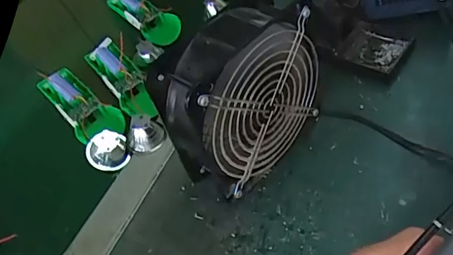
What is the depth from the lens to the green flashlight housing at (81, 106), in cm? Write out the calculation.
Edges: (65, 67), (115, 131)
Real size across the view ≈ 9.1 cm
Apparent size = √((115 − 65)² + (131 − 67)²) = 81 px
Focal length ≈ 440 px
Distance from the camera = focal length × real size ÷ apparent size = 440 × 9.1 ÷ 81 = 49.4 cm
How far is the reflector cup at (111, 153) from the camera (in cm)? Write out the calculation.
Edges: (85, 154), (131, 154)
Real size across the view ≈ 4.8 cm
Apparent size = 131 − 85 = 46 px
Distance from the camera = focal length × real size ÷ apparent size = 440 × 4.8 ÷ 46 = 45.9 cm
